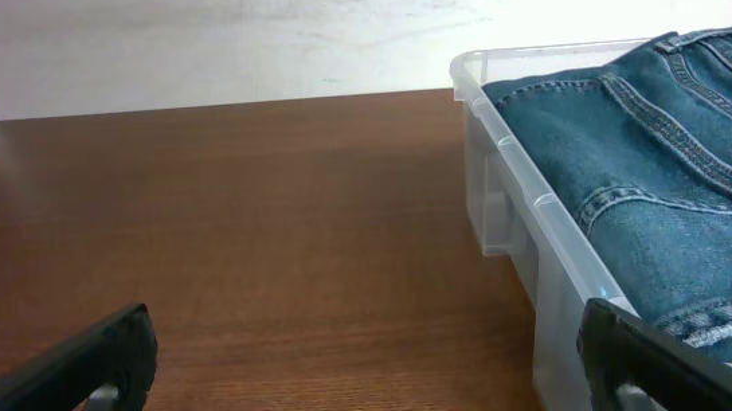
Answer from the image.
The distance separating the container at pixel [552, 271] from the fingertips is 4.3 inches.
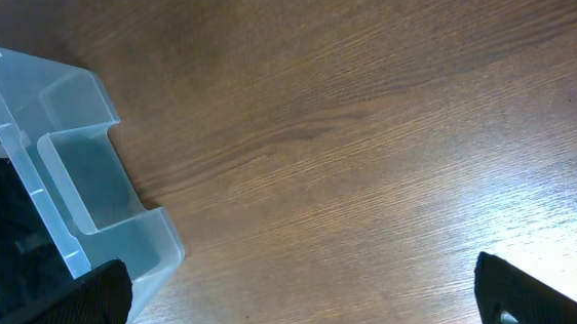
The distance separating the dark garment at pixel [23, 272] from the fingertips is 13.7 inches.
